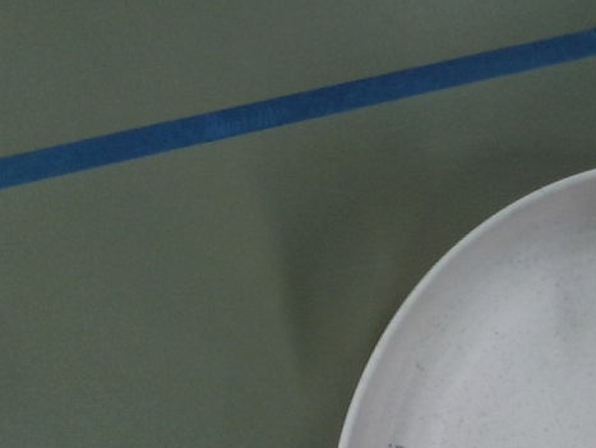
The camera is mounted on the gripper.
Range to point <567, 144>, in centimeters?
20.6 centimeters.

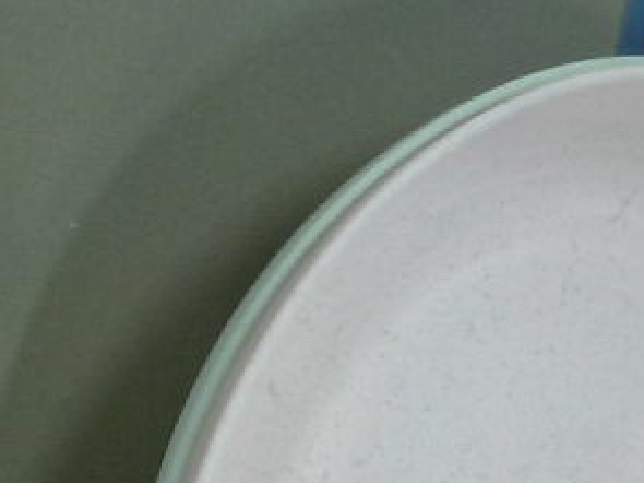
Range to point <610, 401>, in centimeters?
24.6 centimeters.

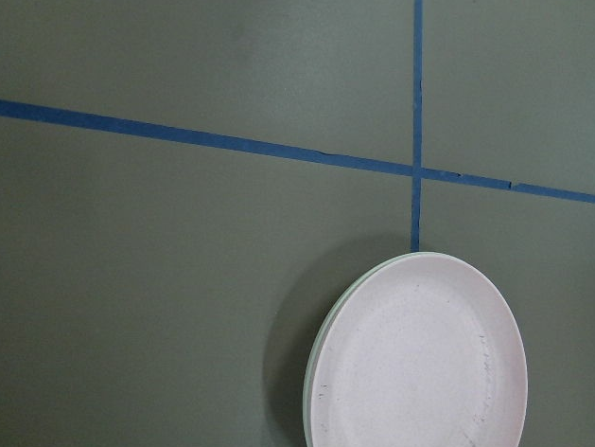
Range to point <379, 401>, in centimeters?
35.7 centimeters.

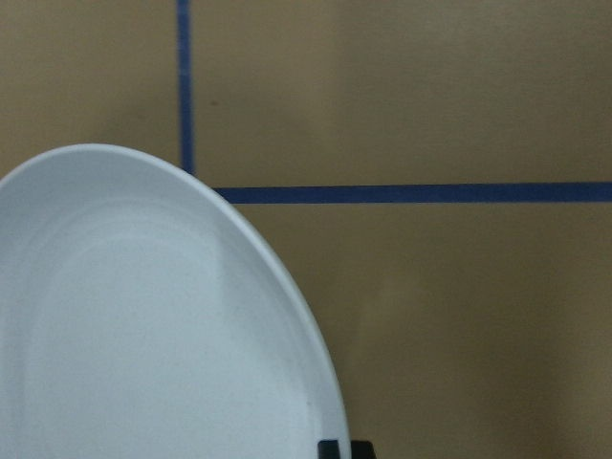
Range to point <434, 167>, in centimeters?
24.4 centimeters.

